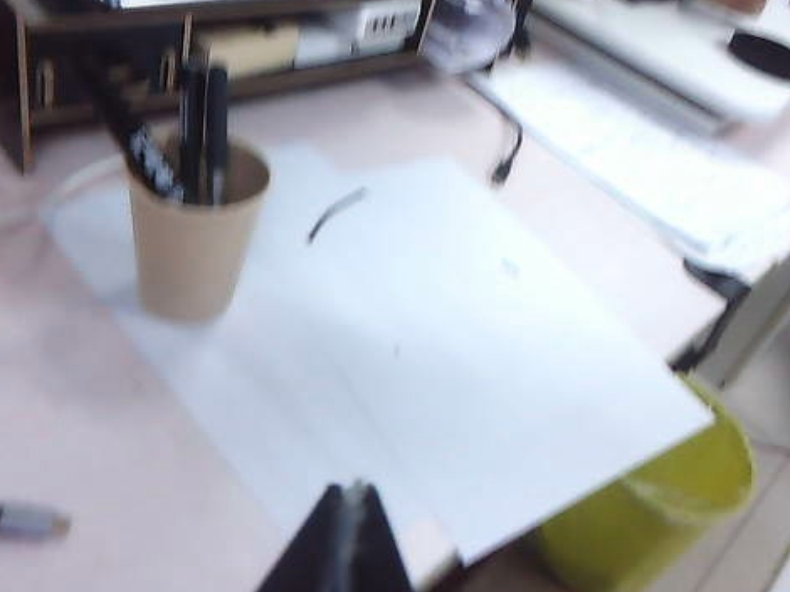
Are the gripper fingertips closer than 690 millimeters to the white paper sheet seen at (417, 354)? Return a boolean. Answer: True
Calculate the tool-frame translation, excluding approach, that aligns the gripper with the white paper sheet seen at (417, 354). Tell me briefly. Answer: You'd move 1 millimeter to the left and 226 millimeters down.
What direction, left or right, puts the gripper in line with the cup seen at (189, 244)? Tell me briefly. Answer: Going by the photo, left.
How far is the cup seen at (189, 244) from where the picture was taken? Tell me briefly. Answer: Looks like 391 millimeters.
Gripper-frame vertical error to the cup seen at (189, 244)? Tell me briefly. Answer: Shift 128 millimeters down.
